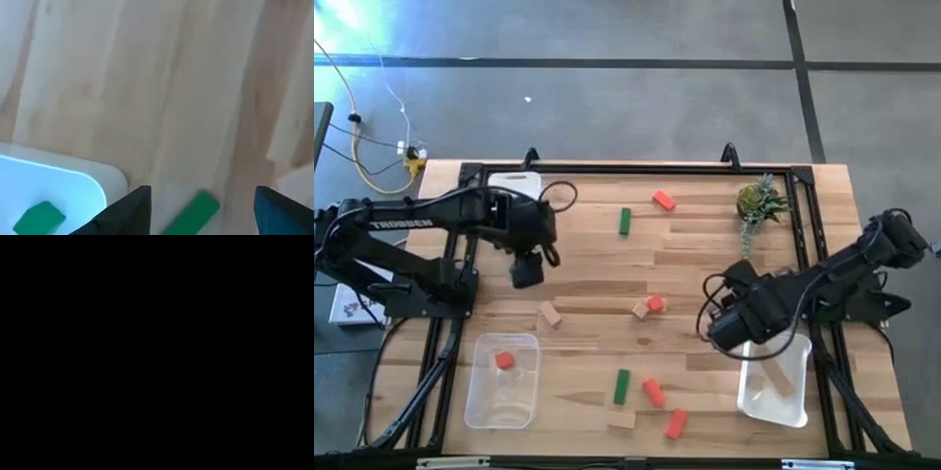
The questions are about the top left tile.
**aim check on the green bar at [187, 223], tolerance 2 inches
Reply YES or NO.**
NO

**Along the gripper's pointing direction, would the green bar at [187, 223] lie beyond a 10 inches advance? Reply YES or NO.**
NO

